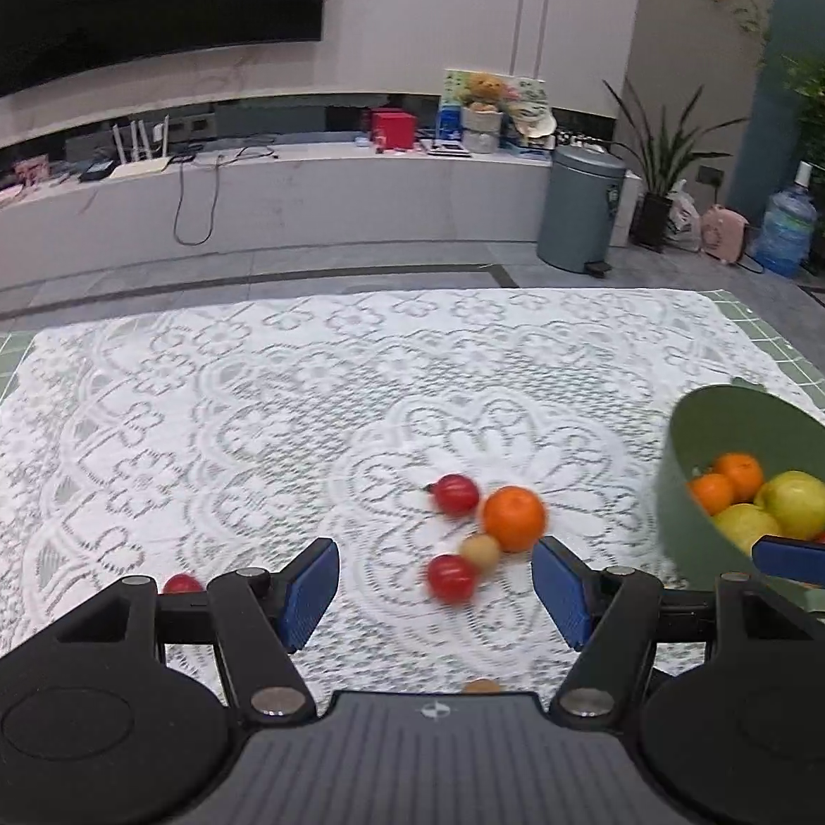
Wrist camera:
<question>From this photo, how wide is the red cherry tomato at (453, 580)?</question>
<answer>3.0 centimeters, roughly.</answer>
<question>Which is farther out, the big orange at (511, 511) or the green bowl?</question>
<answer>Probably the green bowl.</answer>
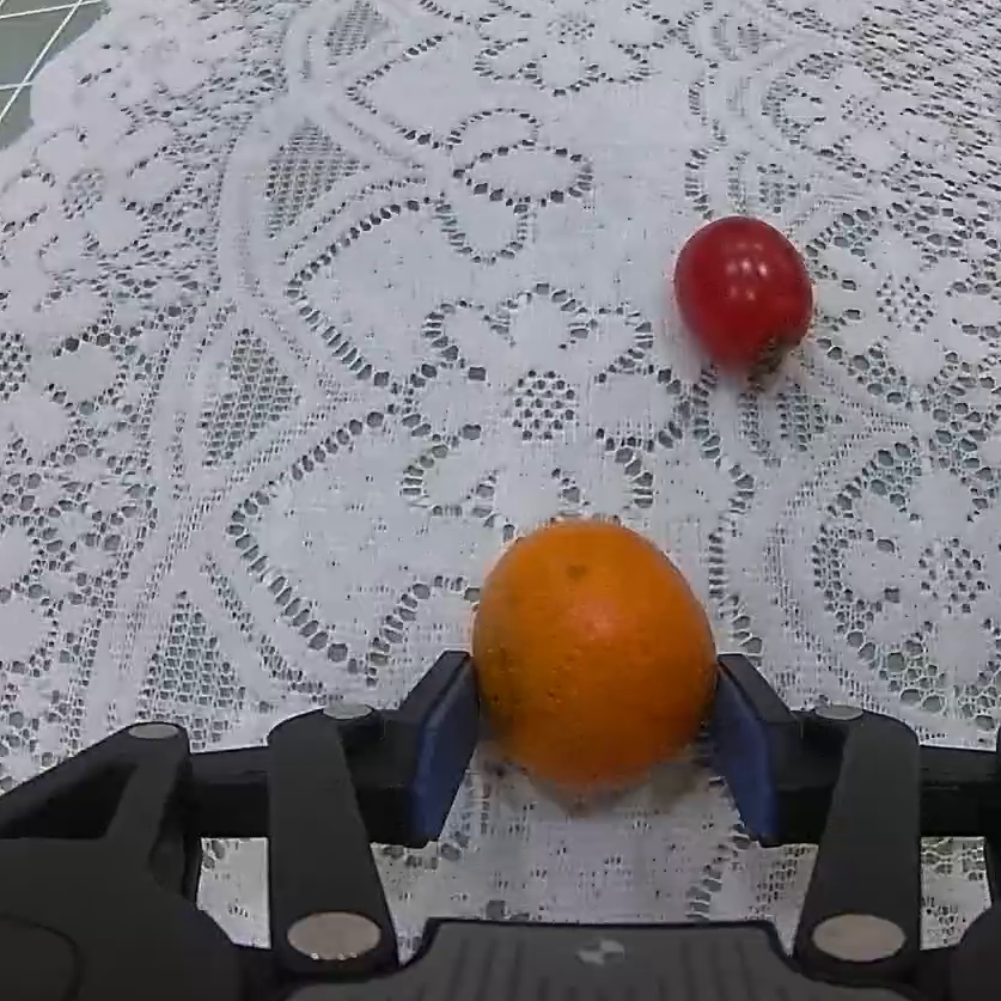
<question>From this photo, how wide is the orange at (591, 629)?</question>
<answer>3.9 centimeters, roughly.</answer>
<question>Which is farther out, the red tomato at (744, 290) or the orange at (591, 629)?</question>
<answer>Probably the red tomato.</answer>
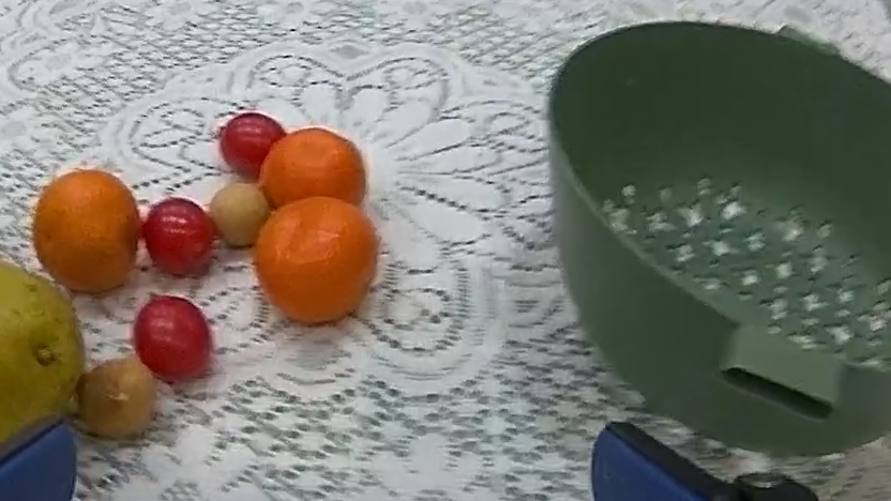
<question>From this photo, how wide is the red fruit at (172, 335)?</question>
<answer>2.8 centimeters, roughly.</answer>
